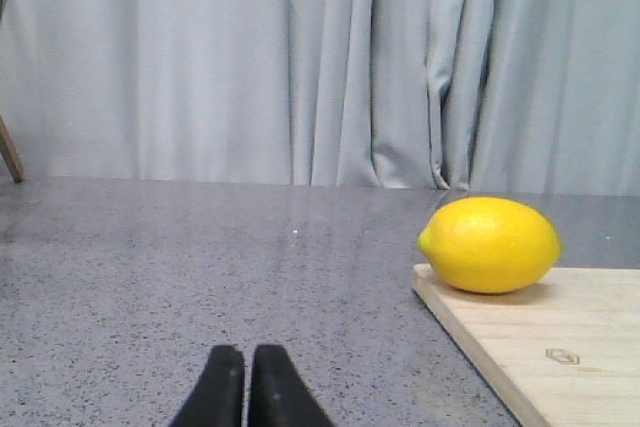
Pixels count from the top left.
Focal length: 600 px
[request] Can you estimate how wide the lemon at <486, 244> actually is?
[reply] 6.3 cm
